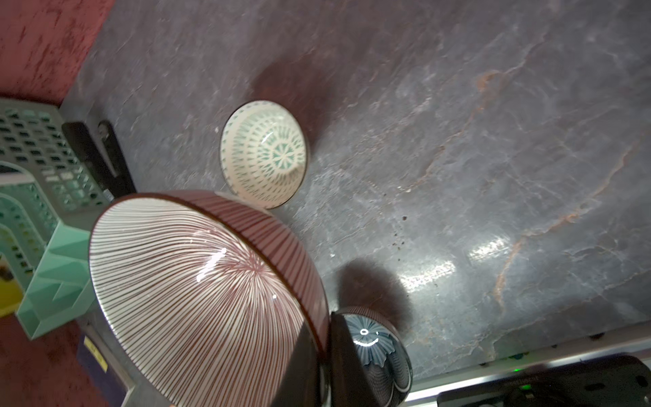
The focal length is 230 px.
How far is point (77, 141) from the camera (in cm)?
38.4
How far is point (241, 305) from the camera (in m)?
0.13
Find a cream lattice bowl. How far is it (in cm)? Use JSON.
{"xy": [263, 150], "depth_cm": 31.4}
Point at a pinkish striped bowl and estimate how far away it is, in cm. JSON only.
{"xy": [206, 280], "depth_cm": 13.1}
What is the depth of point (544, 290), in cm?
23.8
